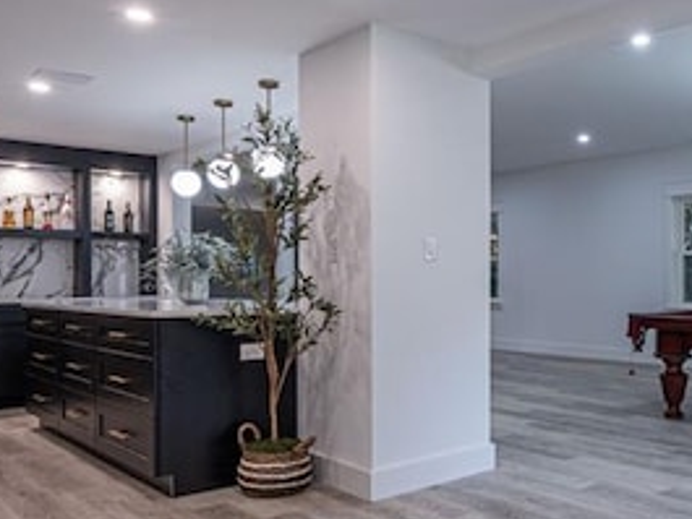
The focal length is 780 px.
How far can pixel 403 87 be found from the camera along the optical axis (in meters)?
3.90

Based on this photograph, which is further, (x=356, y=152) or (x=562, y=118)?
(x=562, y=118)

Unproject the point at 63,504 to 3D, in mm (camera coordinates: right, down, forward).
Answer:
(-1250, 1142, 3954)

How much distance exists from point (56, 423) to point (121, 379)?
138 centimetres

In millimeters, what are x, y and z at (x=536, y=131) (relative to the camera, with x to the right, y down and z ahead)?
(1873, -1254, 7408)

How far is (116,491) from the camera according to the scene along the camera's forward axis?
4.14 meters

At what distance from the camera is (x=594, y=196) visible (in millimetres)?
9028

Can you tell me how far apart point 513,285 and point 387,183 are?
6735mm

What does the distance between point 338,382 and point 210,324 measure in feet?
2.21

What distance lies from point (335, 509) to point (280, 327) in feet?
3.04

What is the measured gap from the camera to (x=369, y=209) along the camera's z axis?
3.79 m

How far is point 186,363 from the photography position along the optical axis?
4.03 meters

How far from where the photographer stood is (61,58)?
4.84m

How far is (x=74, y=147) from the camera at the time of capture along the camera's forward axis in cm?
770

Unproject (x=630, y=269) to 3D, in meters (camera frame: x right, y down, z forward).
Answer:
(3.30, 0.12, 8.53)

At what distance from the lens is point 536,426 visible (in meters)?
5.23

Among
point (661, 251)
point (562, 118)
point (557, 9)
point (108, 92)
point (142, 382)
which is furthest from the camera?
point (661, 251)

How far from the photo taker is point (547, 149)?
27.8 feet

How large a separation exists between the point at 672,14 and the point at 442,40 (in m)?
1.27

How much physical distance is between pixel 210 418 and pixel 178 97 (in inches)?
98.1

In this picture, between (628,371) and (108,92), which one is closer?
(108,92)

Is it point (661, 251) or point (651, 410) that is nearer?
point (651, 410)

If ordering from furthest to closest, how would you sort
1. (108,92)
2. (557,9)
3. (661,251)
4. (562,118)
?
(661,251)
(562,118)
(108,92)
(557,9)
